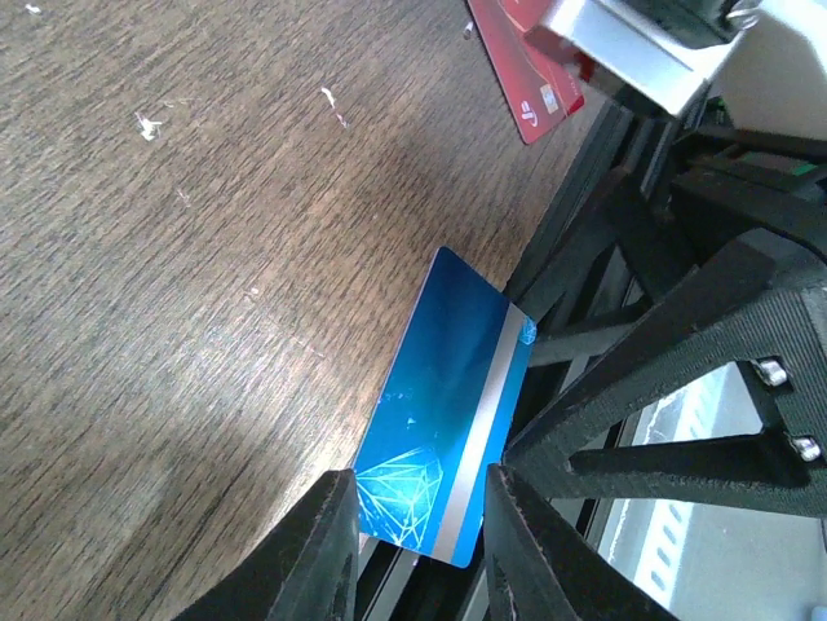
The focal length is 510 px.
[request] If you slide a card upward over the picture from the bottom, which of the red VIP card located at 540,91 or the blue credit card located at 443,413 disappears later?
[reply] the red VIP card
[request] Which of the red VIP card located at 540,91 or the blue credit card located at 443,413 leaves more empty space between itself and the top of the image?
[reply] the blue credit card
